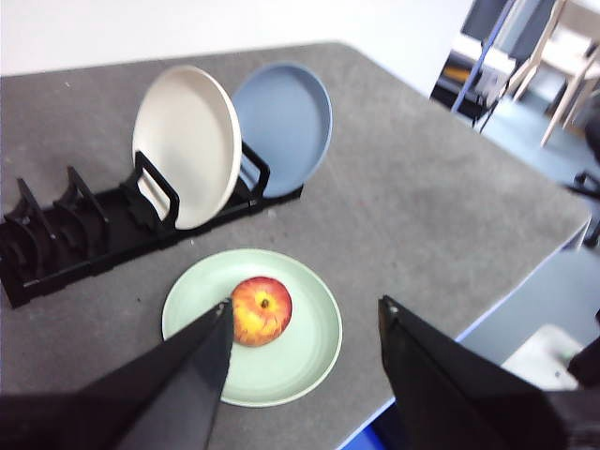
the apple at (261, 299) left-right relation to gripper - Left
the apple at (261, 299) distance from lens - 17.8 inches
